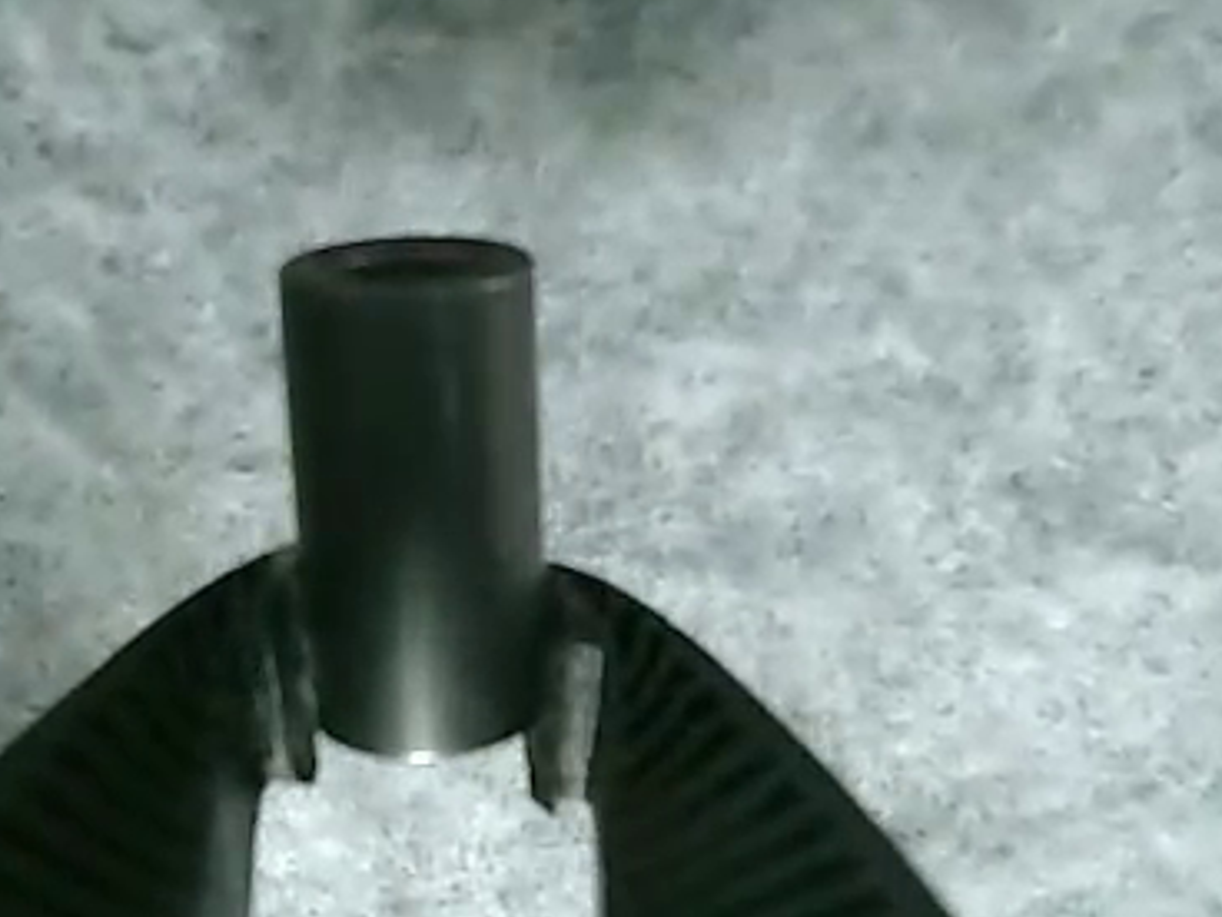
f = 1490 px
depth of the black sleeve 109 millimetres
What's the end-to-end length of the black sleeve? 40 millimetres
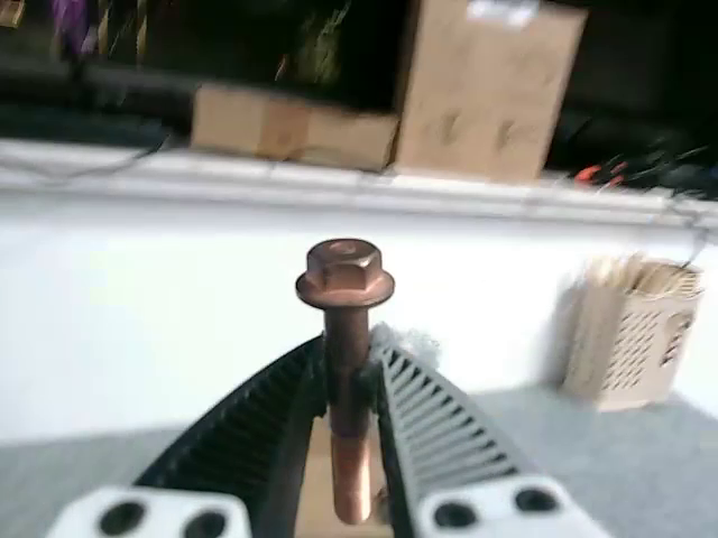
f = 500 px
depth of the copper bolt 117 millimetres
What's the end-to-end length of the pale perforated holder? 191 millimetres
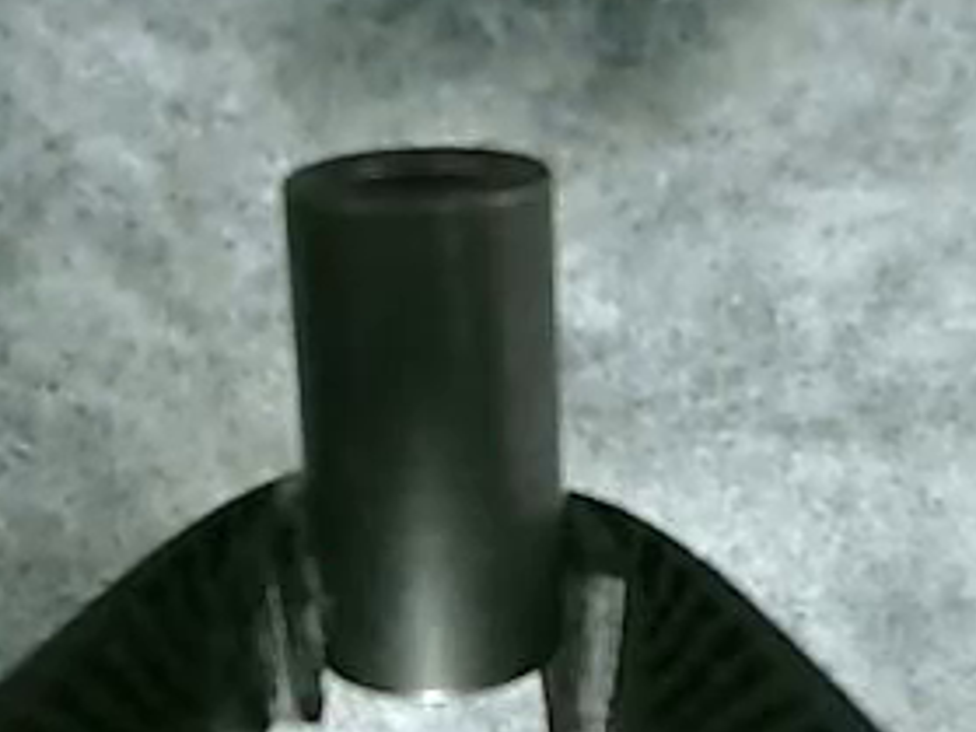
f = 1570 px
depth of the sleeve 109 millimetres
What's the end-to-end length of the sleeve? 40 millimetres
